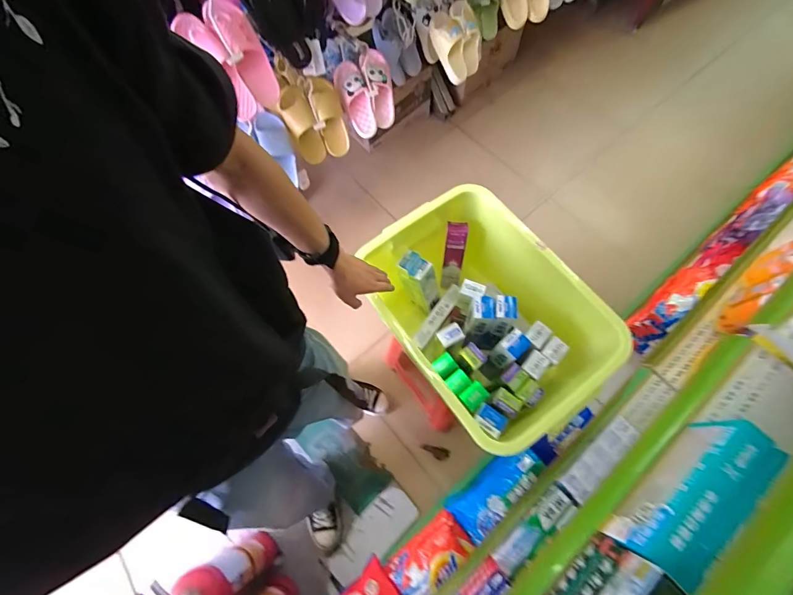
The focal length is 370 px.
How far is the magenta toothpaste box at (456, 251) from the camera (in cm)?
94.6
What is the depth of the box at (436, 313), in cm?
95.4
